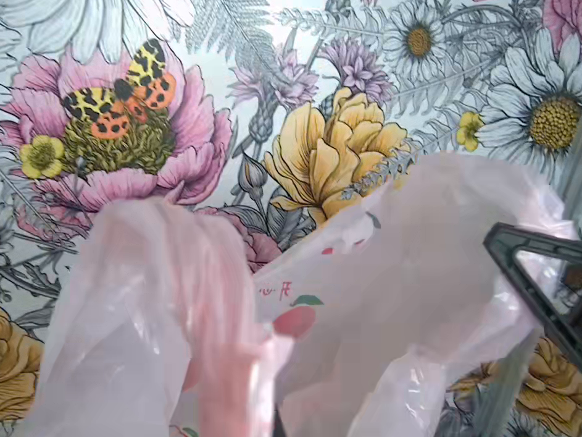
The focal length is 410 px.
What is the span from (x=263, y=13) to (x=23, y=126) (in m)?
0.358

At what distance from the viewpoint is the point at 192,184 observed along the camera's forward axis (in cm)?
62.1

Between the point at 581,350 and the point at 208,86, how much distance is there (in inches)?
19.37

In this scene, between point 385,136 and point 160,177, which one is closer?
point 160,177

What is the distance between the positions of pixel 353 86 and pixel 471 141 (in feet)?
0.887

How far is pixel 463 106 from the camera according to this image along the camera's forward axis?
0.752 meters

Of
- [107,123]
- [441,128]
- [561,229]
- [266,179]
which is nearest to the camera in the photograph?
[561,229]

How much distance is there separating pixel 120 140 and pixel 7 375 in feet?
1.289

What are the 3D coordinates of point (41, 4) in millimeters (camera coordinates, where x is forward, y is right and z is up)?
(462, -311, 248)

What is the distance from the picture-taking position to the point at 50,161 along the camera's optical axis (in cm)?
53.6

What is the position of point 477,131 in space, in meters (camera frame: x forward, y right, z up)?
(0.784, 0.336, 0.153)

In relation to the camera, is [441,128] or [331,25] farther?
[441,128]

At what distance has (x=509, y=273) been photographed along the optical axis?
9.93 inches

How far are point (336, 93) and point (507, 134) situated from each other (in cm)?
36.7

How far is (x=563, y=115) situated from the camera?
842 mm

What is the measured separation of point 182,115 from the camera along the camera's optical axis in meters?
0.577

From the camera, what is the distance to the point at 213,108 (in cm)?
58.9

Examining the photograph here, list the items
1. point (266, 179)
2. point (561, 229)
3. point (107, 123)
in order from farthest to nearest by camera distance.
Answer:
point (266, 179), point (107, 123), point (561, 229)

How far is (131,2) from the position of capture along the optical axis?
498 mm

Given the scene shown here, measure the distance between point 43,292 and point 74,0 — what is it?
15.50 inches

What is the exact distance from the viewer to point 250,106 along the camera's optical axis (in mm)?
608

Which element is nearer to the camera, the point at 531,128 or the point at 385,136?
the point at 385,136

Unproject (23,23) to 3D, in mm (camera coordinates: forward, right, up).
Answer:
(462, -333, 226)
